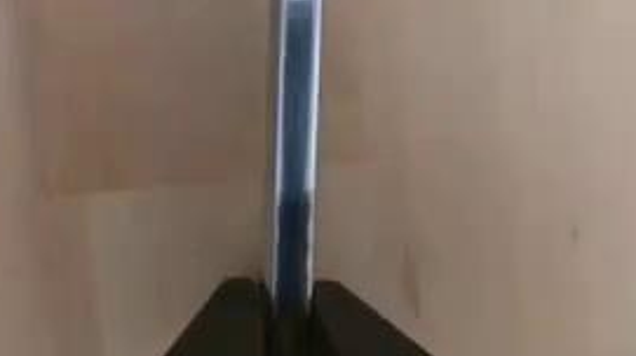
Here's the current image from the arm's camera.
<question>Give me the depth of point (468, 317).</question>
<answer>114 mm</answer>
<question>If I'm looking through this camera, how far away is point (594, 305)?</question>
<answer>117 mm</answer>
<question>Let me know the depth of point (90, 352).</question>
<answer>106 mm</answer>
